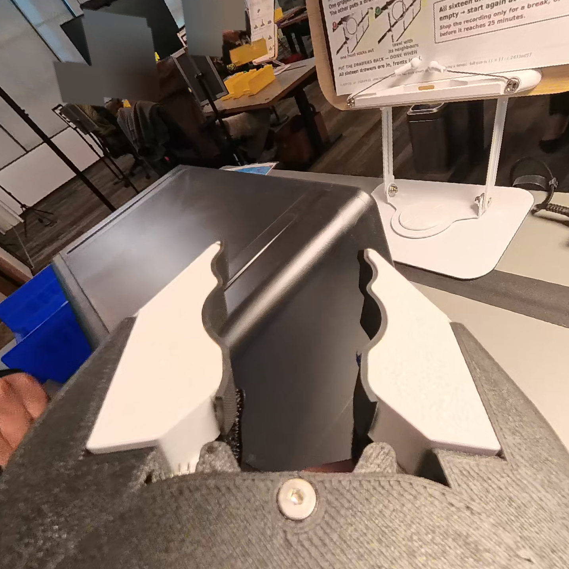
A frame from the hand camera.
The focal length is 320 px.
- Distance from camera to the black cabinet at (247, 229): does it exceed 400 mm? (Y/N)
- N
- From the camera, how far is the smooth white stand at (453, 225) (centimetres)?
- 40.9 cm, roughly.
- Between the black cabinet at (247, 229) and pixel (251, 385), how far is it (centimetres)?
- It comes to 9.3 cm.
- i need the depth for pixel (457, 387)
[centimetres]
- 7.3 cm, roughly.
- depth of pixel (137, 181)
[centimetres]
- 456.3 cm.
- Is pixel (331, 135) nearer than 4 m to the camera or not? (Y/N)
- Y
